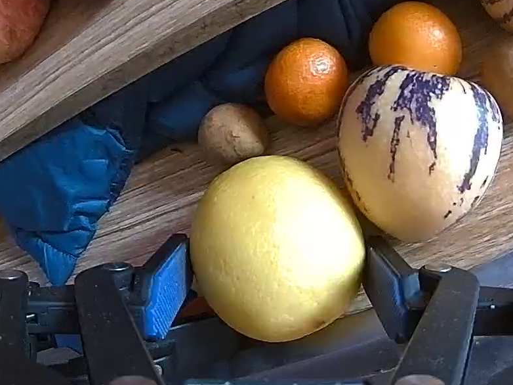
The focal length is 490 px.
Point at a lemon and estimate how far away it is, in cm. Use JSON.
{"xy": [277, 240], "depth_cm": 12.4}
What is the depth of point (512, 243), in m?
0.15
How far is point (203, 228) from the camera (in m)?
0.14
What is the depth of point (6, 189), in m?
0.22
